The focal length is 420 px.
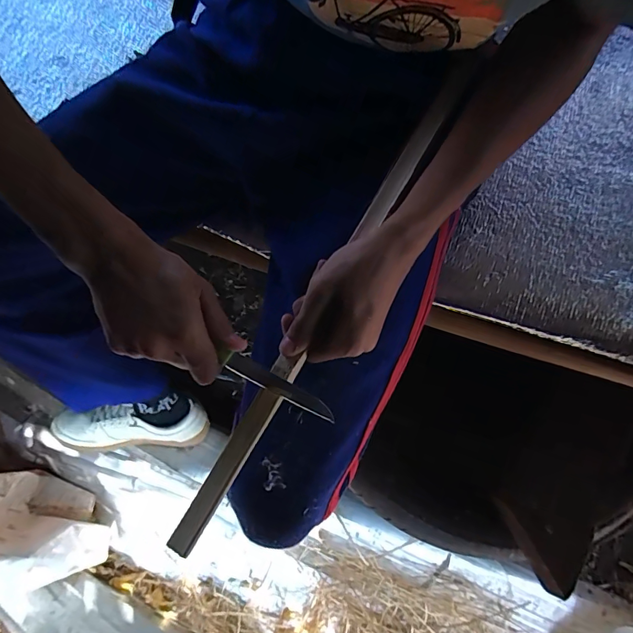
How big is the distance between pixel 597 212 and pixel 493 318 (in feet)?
0.605

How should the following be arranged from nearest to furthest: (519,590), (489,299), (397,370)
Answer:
(397,370) → (489,299) → (519,590)

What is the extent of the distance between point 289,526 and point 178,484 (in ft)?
2.026

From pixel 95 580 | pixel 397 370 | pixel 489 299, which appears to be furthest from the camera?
pixel 95 580

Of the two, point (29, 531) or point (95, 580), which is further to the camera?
point (95, 580)

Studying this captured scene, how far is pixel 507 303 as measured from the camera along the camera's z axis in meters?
0.456

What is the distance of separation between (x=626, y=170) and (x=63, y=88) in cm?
74.4

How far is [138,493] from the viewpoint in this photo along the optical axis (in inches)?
34.46

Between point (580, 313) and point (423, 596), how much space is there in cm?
62.9

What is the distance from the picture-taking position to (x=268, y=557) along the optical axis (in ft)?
2.783

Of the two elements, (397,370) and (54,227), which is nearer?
(54,227)

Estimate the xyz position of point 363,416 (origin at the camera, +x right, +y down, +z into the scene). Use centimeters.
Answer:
(4.1, 8.6, 35.9)

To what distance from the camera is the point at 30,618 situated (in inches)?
29.21

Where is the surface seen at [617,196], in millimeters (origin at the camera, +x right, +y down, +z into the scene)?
(355, -142, 491)

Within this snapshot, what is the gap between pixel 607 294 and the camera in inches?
17.67

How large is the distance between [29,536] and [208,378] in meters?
0.673

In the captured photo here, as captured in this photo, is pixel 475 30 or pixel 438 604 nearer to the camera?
pixel 475 30

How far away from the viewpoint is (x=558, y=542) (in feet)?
1.621

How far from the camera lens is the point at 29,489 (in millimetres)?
810

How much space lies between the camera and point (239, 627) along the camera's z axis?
2.619 feet

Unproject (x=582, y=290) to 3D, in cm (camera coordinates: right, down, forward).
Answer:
(28.9, -2.8, 45.2)

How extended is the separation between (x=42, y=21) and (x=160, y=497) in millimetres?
865

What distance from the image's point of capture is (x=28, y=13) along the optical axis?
627 mm
